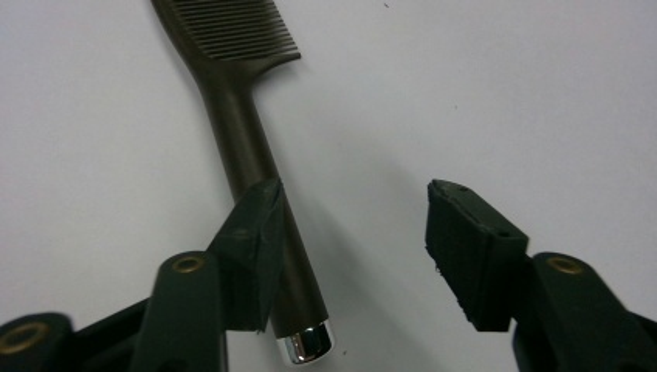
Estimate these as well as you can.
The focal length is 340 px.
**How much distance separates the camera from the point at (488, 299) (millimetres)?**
74mm

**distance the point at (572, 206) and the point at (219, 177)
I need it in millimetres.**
170mm

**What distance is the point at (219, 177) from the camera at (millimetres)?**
136mm

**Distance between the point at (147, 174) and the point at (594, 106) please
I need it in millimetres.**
231mm

